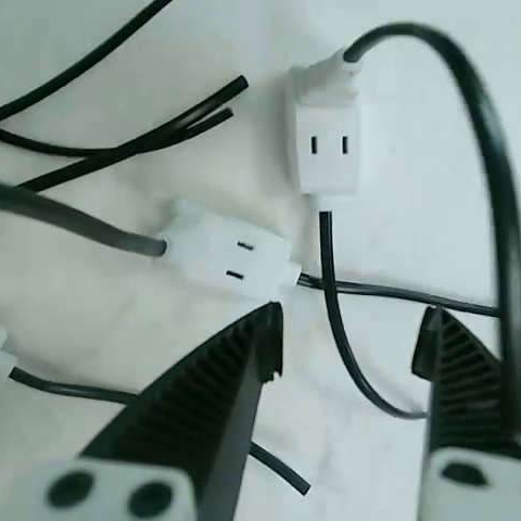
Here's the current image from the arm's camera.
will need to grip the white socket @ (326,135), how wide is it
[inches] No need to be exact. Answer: Best guess: 1 in.
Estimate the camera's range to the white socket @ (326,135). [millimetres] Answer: I'd say 194 mm.
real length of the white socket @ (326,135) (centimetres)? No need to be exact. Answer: 6 cm.
